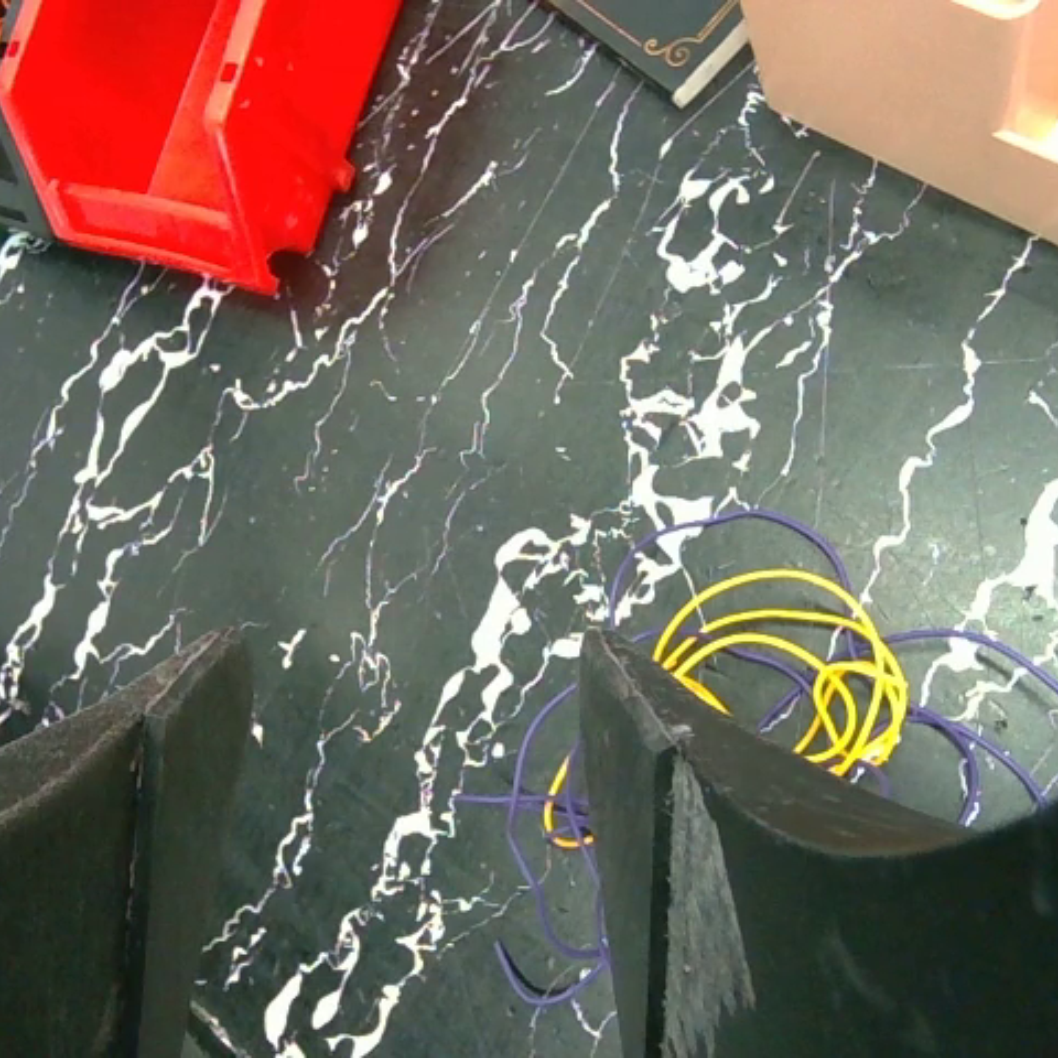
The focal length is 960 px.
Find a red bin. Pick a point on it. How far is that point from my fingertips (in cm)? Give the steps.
Where the fingertips would meet: pixel (407, 652), depth ≈ 14.9 cm
Red bin: pixel (179, 104), depth ≈ 42.6 cm
Forward = object depth − fingertip depth = 42.6 − 14.9 = 27.7 cm
Right of the fingertips ≈ -11.7 cm
Down from the fingertips ≈ -21.2 cm
Straight-line distance = √(forward² + right² + down²) = √(27.7² + (-11.7)² + (-21.2)²) = 36.8 cm
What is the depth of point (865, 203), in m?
0.295
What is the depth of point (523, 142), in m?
0.352
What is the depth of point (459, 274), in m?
0.355
